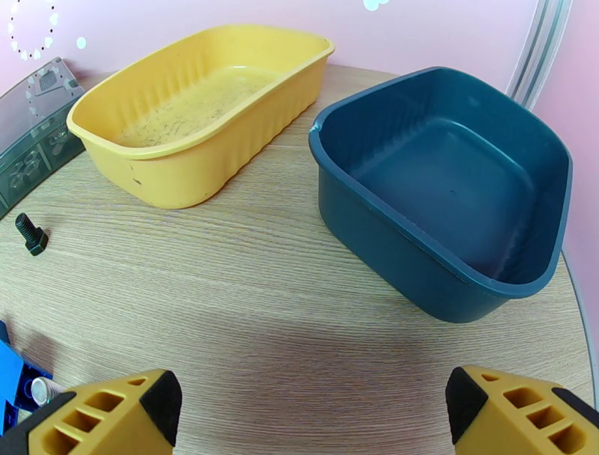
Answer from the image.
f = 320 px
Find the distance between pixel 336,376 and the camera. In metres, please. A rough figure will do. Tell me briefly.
It's roughly 0.15m from the lens.
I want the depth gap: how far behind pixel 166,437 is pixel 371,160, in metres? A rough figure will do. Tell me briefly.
I'd say 0.17m.
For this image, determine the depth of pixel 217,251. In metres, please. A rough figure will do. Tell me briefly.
Roughly 0.19m from the viewpoint.
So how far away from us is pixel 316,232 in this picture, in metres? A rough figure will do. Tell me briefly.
Looks like 0.21m.
